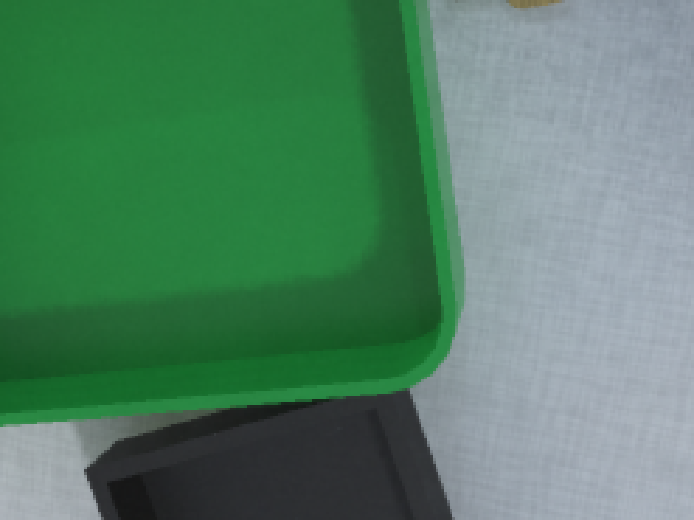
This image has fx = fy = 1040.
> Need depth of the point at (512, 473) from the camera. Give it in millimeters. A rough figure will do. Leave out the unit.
366
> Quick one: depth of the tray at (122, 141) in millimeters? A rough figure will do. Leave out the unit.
365
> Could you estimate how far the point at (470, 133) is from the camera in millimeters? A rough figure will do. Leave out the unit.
348
